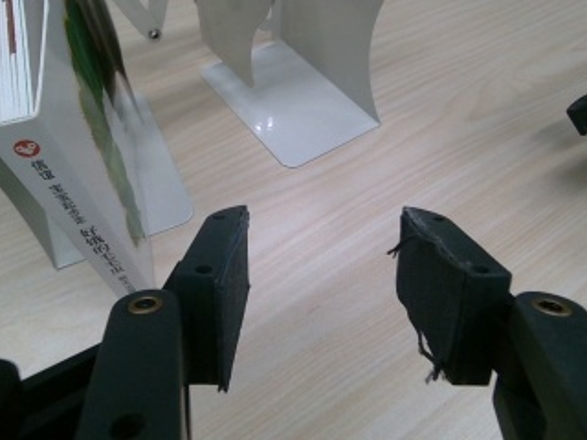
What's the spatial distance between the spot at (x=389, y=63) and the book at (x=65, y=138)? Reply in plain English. Straight line: 11.5 inches.
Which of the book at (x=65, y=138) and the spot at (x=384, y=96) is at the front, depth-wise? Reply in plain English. I'd say the book at (x=65, y=138).
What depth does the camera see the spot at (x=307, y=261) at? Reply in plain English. Estimated at 9.2 inches.
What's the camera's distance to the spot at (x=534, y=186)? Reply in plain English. The camera is 10.8 inches from the spot at (x=534, y=186).
